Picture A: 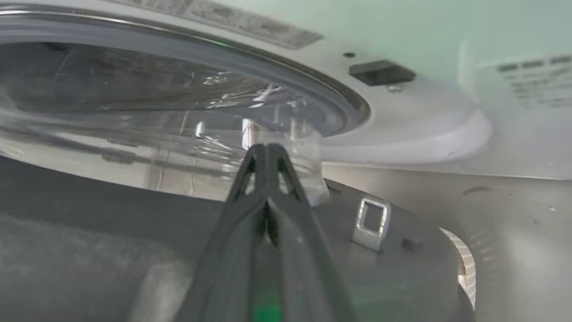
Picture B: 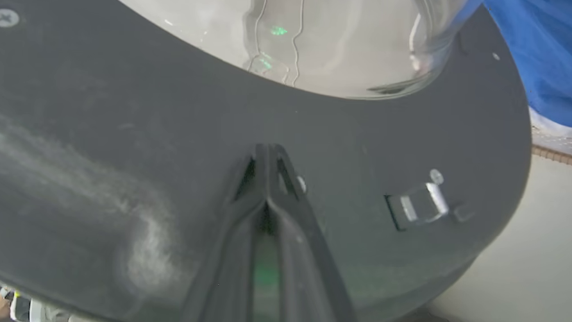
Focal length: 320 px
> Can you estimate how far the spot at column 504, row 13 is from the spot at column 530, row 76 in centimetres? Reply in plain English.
The real-world distance between the spot at column 530, row 76 and the spot at column 504, row 13 is approximately 8.5 cm.
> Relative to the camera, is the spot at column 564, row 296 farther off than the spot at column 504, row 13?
yes
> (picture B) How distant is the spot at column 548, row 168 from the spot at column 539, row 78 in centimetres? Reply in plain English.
Taking depth into account, the spot at column 539, row 78 and the spot at column 548, row 168 are 16.6 cm apart.
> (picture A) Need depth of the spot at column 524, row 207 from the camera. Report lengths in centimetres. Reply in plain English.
Relative to the camera, the spot at column 524, row 207 sits at a depth of 50.6 cm.
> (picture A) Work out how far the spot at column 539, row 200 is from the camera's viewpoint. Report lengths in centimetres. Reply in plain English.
The spot at column 539, row 200 is at a depth of 49.5 cm.
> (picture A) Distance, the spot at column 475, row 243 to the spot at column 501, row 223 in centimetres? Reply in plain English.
As the crow flies, the spot at column 475, row 243 to the spot at column 501, row 223 is 4.9 cm.
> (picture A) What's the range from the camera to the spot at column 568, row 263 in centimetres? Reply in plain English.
The camera's distance to the spot at column 568, row 263 comes out to 46.8 cm.
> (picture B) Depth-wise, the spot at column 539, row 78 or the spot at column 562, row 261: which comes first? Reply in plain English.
Of the two, the spot at column 539, row 78 and the spot at column 562, row 261, the one nearest the camera is the spot at column 539, row 78.
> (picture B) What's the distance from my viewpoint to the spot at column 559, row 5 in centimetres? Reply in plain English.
The camera is separated from the spot at column 559, row 5 by 35.0 cm.
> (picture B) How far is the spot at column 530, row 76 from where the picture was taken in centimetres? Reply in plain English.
The spot at column 530, row 76 lies at roughly 40.1 cm from the camera.
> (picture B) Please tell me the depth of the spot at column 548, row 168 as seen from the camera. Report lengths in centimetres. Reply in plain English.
From the look of it, the spot at column 548, row 168 is 49.2 cm from the camera.
